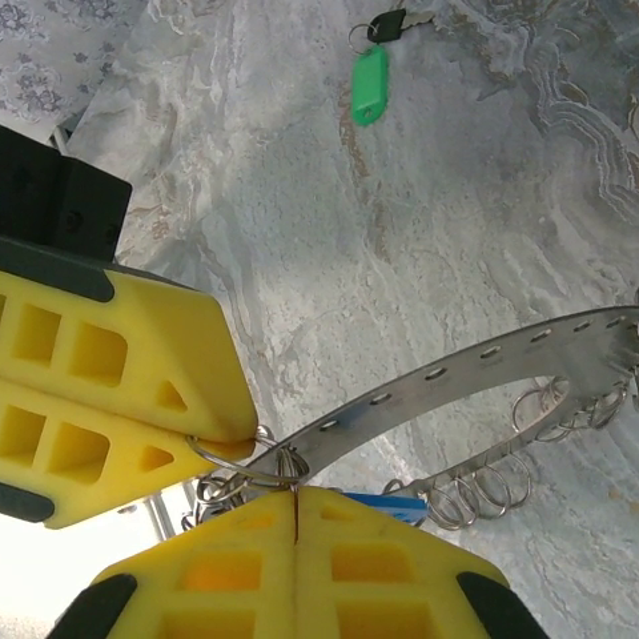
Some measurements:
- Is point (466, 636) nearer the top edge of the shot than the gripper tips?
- no
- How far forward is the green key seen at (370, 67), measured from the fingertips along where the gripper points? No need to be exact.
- about 0.26 meters
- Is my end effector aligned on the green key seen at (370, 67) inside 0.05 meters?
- no
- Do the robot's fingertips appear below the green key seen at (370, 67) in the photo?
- yes
